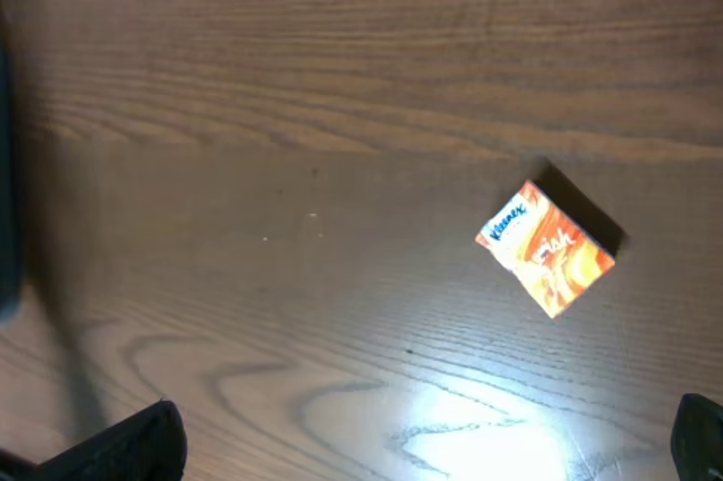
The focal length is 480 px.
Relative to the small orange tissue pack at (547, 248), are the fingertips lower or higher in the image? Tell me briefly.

In the image, the fingertips appear lower than the small orange tissue pack at (547, 248).

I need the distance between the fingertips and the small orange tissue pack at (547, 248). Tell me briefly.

21.7 cm, roughly.

